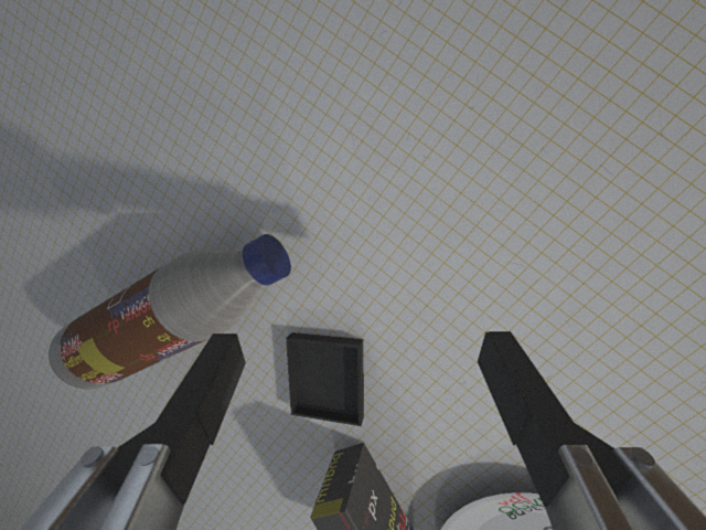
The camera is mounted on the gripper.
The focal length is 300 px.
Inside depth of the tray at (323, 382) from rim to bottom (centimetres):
0.8
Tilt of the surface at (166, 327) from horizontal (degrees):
19
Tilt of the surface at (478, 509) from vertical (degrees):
65
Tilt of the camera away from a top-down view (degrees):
18
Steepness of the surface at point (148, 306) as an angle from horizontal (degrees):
14
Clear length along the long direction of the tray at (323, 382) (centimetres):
6.0
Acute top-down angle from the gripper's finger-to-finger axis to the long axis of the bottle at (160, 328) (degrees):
26
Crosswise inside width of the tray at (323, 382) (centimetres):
5.2
